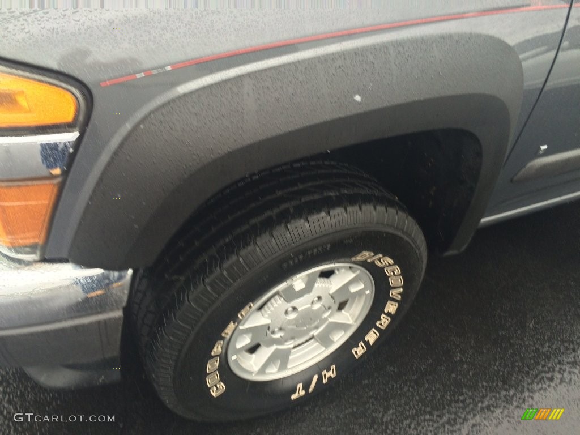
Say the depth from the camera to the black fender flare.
Roughly 4.5 ft.
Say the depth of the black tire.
Roughly 5.0 ft.
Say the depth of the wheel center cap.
Roughly 5.8 ft.
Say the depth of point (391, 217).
Roughly 5.4 ft.
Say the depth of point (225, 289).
Roughly 5.0 ft.
